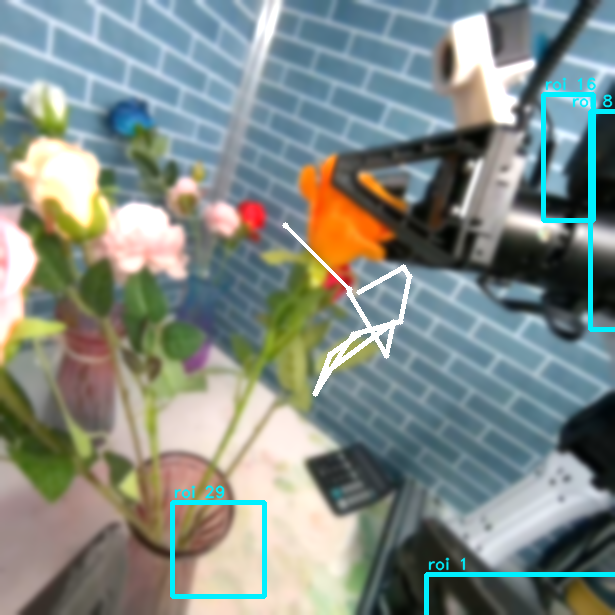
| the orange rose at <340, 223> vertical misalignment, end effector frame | 51 mm up |
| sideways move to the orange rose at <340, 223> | 45 mm to the right |
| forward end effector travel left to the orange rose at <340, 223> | 152 mm |
